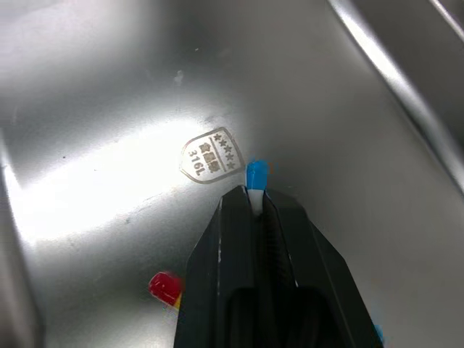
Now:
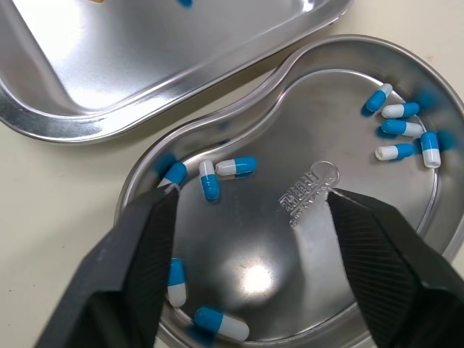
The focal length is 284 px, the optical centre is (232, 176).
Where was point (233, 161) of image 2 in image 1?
out of view
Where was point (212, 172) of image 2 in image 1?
out of view
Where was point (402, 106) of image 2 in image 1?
out of view
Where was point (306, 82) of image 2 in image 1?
out of view
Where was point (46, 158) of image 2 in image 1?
out of view
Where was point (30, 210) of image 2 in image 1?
out of view
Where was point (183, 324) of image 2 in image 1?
on the gripper
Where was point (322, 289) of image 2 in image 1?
out of view
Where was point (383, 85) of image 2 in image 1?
out of view
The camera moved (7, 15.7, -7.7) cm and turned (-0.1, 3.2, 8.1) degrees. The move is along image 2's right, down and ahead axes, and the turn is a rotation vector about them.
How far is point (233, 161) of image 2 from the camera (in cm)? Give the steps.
Match in image 1: out of view, so can't triangulate
Depth ~ 13.8 cm
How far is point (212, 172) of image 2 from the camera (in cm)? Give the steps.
Match in image 1: out of view, so can't triangulate
Depth ~ 13.7 cm
